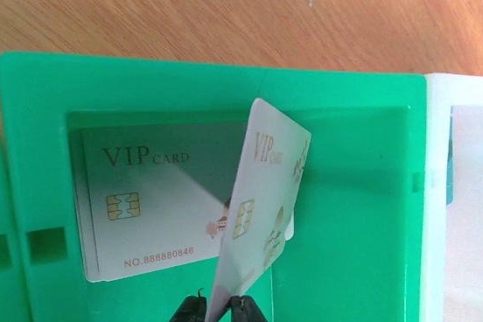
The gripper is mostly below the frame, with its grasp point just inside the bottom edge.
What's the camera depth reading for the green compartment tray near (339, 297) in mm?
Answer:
143 millimeters.
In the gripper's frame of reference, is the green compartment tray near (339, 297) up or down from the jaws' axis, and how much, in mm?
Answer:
Down by 30 millimeters.
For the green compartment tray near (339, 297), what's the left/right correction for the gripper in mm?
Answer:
Right by 50 millimeters.
